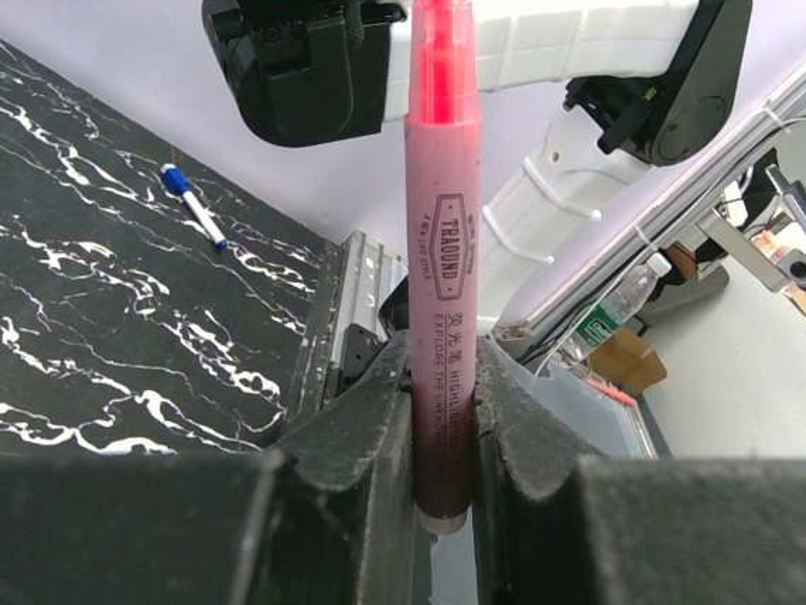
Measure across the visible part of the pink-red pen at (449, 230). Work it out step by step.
Actual size: about 1.1 cm
Opposite edges: (407, 230), (477, 230)
Apparent size = 477 - 407 = 70 px
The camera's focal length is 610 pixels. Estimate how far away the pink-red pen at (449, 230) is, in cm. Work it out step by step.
Distance from the camera = focal length * actual size / apparent size = 610 * 1.1 / 70 = 9.6 cm
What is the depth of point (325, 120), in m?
0.253
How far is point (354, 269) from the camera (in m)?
0.746
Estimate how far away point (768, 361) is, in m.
2.495
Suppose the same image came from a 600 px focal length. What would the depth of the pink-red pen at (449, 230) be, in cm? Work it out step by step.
Distance from the camera = focal length * actual size / apparent size = 600 * 1.1 / 70 = 9.4 cm
